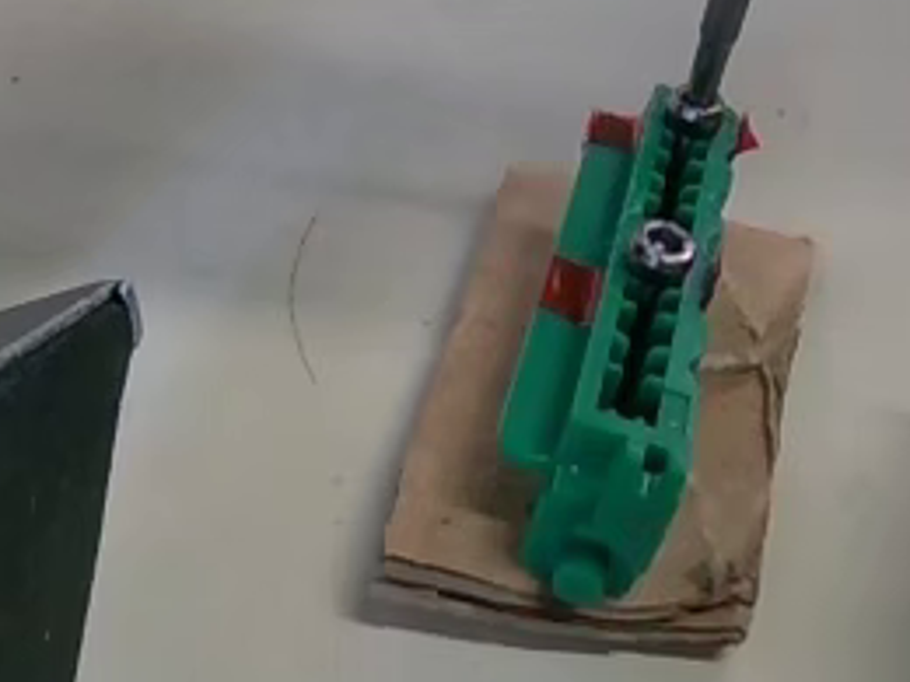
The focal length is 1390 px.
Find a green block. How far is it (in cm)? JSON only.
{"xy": [603, 403], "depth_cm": 9.1}
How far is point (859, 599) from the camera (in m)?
0.104
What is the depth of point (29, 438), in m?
0.076
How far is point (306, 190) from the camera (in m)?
0.133
